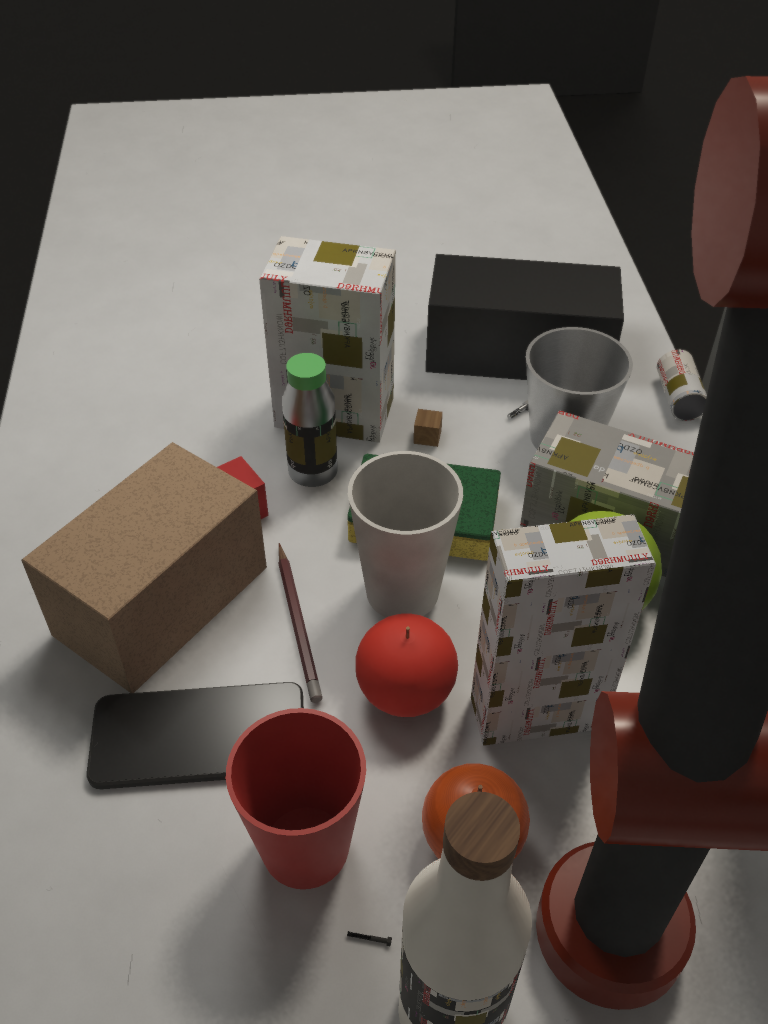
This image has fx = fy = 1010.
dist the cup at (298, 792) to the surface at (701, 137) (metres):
2.840
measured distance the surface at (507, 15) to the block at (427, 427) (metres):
2.514
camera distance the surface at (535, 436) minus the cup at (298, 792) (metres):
0.232
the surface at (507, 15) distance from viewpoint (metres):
2.952
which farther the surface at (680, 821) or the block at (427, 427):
block at (427, 427)
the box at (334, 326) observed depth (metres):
0.804
